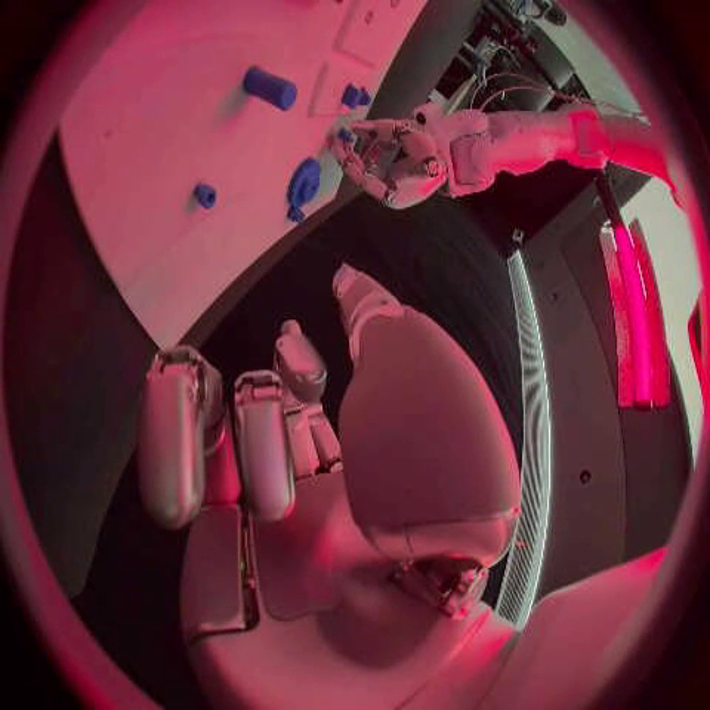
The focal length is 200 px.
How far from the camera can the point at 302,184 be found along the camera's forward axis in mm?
228

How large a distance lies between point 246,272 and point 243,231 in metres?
0.078

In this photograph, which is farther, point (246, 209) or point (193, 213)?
point (246, 209)

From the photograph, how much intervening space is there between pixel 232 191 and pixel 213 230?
0.035 meters

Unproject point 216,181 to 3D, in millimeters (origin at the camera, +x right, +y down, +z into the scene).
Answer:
(-109, -113, 117)

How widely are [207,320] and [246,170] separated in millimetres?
171

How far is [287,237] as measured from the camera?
1.091ft

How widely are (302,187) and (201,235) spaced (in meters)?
0.150

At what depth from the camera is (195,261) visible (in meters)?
0.151

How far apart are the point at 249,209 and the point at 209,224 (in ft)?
0.183

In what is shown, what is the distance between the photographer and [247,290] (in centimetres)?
30.7

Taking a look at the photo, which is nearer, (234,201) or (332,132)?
(234,201)

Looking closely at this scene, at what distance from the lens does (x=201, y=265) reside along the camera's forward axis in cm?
16.4

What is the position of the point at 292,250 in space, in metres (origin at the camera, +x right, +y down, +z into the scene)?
(-0.119, -0.170, 0.378)

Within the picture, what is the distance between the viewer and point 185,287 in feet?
0.513

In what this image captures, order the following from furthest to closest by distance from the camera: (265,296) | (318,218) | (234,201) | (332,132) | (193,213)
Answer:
(318,218), (265,296), (332,132), (234,201), (193,213)

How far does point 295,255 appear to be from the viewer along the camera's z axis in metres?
0.380

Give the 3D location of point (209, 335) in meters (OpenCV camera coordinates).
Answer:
(-0.217, -0.023, 0.262)

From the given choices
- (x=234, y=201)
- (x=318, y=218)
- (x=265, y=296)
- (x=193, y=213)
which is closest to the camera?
(x=193, y=213)

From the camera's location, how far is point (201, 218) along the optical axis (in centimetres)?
12.7

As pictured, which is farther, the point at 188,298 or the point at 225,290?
the point at 225,290

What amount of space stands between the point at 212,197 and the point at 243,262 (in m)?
0.140

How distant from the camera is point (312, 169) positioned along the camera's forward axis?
0.223 m
